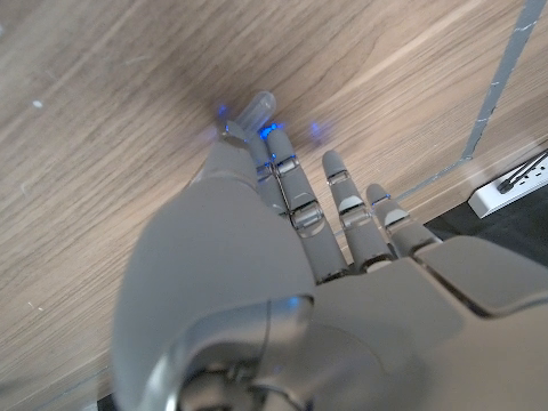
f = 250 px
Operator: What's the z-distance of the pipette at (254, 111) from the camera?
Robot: 14.5 cm
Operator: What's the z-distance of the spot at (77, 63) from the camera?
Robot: 10.8 cm
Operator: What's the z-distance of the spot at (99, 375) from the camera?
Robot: 50.3 cm
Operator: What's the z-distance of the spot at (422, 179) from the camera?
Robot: 31.1 cm
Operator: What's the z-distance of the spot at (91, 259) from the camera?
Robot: 21.1 cm
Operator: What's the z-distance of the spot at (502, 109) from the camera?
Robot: 23.9 cm
